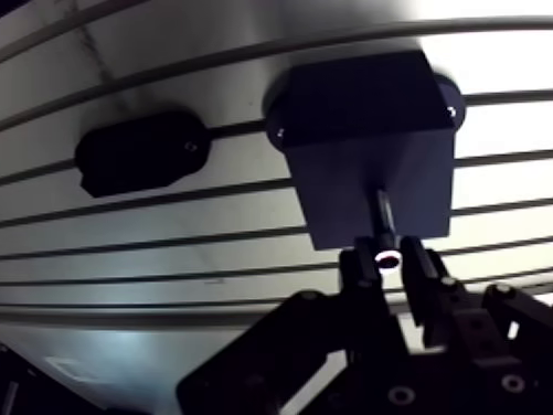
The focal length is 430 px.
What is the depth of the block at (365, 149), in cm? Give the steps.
Real size ~ 7.4 cm
Edges: (285, 158), (454, 140)
Size in the image = sqrt((454 - 285)**2 + (158 - 140)**2) = 170 px
Distance from the camera = focal length * real size / size in the image = 430 * 7.4 / 170 = 18.7 cm
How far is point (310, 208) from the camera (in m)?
0.21
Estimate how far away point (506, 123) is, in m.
0.25
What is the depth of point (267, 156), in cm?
27.5
